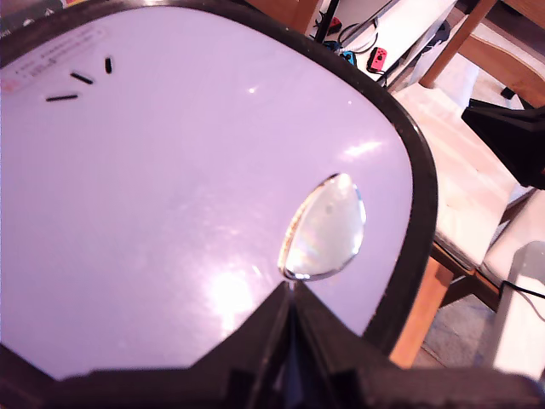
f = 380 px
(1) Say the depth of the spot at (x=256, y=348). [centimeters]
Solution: 8.7
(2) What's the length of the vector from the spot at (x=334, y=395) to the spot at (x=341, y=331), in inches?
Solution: 1.0
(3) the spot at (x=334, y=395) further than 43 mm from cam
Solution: yep
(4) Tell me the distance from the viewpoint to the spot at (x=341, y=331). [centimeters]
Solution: 9.4
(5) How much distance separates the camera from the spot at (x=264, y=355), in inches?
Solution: 3.3
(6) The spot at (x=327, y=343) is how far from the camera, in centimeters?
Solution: 8.8
